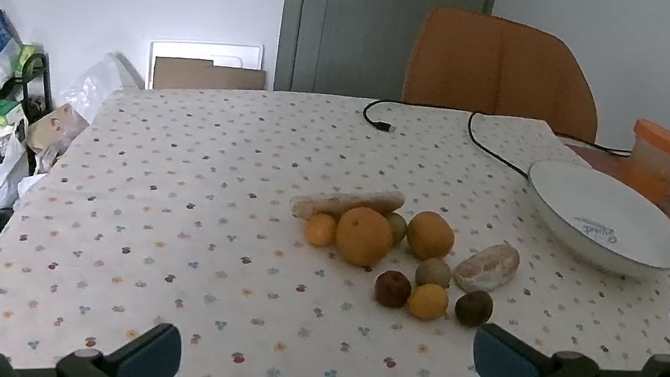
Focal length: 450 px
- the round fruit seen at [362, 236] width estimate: 4.0 cm
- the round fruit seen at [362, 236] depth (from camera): 31.2 cm
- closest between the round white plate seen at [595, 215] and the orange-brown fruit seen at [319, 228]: the orange-brown fruit
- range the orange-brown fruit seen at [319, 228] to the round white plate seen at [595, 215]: 34.0 cm
